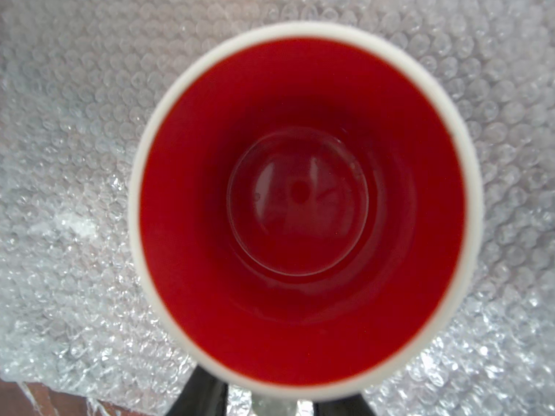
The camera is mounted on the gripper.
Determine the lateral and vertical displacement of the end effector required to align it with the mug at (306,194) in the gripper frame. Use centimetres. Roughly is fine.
right by 2 centimetres and up by 3 centimetres
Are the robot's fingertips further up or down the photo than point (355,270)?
down
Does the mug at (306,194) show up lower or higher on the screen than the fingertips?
higher
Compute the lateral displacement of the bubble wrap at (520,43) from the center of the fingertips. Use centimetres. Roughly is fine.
right by 13 centimetres
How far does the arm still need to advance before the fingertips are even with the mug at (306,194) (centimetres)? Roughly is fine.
6 centimetres
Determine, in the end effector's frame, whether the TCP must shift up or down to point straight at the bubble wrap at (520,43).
up
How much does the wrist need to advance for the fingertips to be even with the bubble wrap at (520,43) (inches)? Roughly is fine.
3 inches
